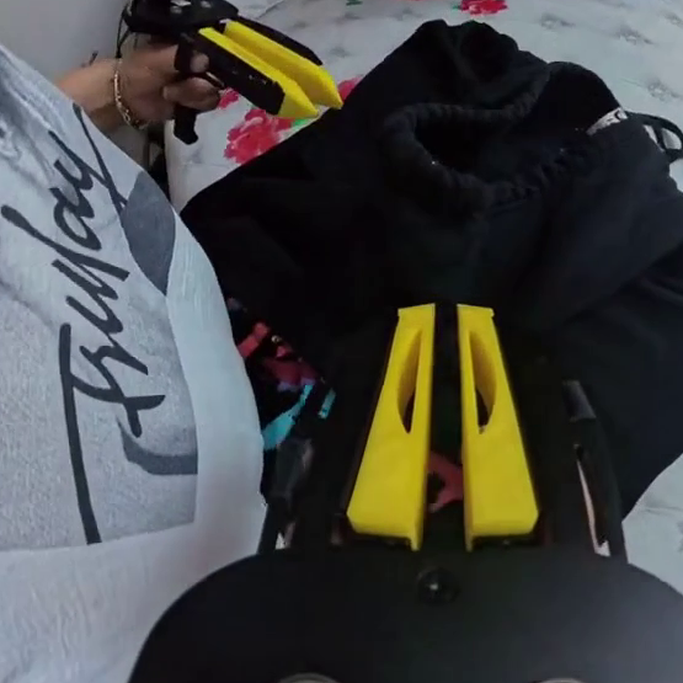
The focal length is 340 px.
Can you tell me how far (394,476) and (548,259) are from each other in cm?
20.2

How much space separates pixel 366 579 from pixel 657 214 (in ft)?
0.93

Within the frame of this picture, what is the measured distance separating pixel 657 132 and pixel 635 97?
6.0cm

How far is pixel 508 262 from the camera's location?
213mm

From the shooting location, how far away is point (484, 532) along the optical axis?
56 millimetres

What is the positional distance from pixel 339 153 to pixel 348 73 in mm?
180

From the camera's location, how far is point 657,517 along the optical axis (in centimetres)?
16.0

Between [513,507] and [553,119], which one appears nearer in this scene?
[513,507]

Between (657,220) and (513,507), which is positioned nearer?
(513,507)

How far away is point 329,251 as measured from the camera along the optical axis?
27.9cm

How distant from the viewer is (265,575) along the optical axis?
52mm

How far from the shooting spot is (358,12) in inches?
15.74

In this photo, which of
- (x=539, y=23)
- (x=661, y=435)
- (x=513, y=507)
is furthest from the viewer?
(x=539, y=23)

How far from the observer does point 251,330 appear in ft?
1.03

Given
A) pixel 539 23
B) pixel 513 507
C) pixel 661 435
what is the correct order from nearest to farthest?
pixel 513 507 < pixel 661 435 < pixel 539 23

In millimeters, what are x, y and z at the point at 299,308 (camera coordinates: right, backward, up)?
(-35, -290, 27)

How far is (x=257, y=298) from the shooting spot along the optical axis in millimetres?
309

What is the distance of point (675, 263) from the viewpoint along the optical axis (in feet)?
0.54

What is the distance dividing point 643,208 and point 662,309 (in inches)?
3.09

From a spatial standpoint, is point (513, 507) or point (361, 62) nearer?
point (513, 507)

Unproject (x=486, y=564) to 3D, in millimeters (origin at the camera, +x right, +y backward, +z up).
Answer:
(21, -45, -36)

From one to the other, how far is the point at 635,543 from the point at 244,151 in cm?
57.2

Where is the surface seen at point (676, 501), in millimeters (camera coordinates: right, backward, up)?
(232, -155, -126)
